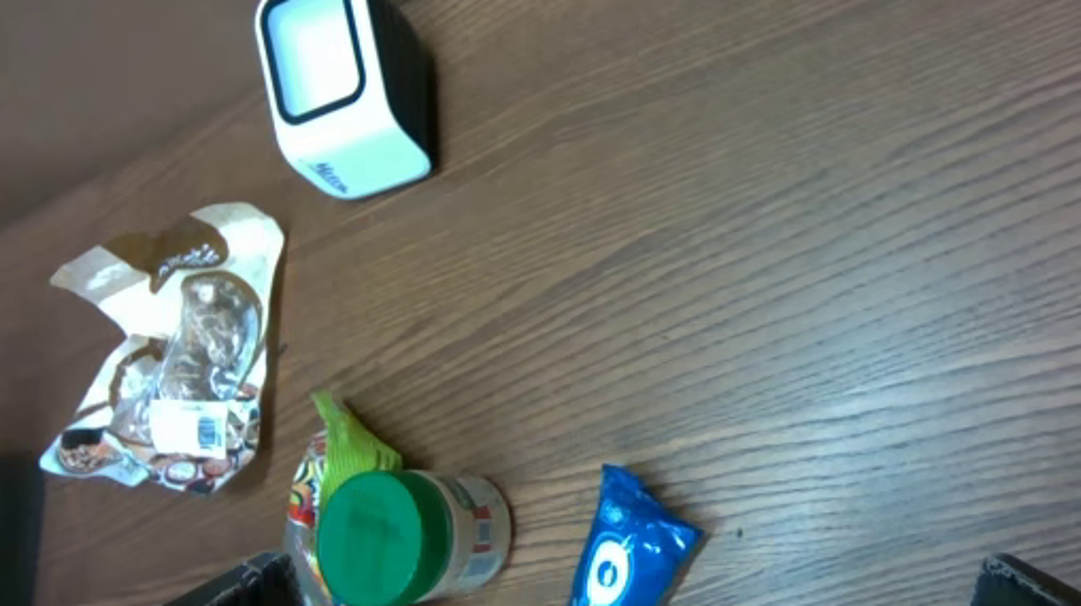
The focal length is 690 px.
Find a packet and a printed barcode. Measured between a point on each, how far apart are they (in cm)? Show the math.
Packet: at (162, 426), depth ≈ 46.5 cm
Printed barcode: at (209, 434), depth ≈ 46.7 cm
Gap in the image plane ≈ 3.2 cm
Depth gap = 46.7 − 46.5 = 0.2 cm
Total distance = √(gap in the image plane² + depth gap²) = √(3.2² + 0.2²) = 3.2 cm
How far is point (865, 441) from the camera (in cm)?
33.5
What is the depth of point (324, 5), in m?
0.427
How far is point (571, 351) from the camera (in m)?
0.406
